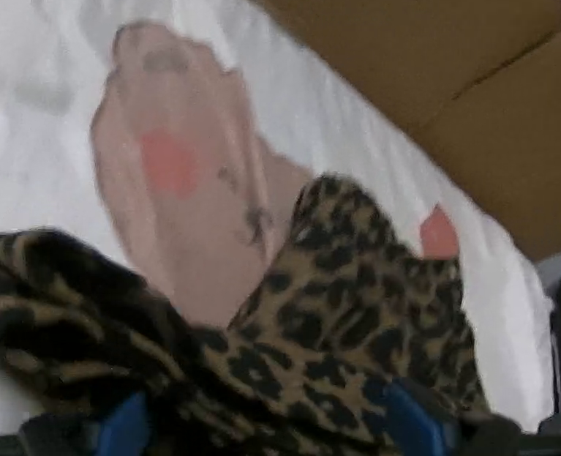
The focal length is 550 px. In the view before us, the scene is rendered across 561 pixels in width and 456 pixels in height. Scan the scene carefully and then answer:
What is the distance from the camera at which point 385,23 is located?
460 millimetres

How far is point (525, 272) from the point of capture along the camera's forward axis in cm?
52.2

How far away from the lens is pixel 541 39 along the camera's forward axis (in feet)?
1.378

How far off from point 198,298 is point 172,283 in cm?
1.5

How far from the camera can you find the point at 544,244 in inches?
21.00

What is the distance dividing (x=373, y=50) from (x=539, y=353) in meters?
0.330

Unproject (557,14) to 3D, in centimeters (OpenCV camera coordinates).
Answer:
(24.7, -19.3, 40.1)

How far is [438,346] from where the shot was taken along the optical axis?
302 millimetres

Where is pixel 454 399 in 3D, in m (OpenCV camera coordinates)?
(0.109, 0.106, 0.306)

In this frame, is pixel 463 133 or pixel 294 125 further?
pixel 463 133

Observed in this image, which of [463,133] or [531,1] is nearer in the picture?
[531,1]

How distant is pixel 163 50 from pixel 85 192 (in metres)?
0.118

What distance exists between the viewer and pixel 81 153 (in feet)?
0.757

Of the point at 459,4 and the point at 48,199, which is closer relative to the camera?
the point at 48,199

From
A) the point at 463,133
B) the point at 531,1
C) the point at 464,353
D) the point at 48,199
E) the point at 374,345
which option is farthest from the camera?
the point at 463,133

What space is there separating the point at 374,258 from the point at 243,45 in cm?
19.0

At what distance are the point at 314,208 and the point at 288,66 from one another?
17.6 centimetres

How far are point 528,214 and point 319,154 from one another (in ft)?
0.917

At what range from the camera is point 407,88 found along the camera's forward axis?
490 millimetres

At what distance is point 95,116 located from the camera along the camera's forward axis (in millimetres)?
245

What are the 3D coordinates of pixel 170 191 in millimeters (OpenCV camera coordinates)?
(-54, -18, 258)

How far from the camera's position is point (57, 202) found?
211 millimetres

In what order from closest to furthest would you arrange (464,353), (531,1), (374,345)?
(374,345)
(464,353)
(531,1)
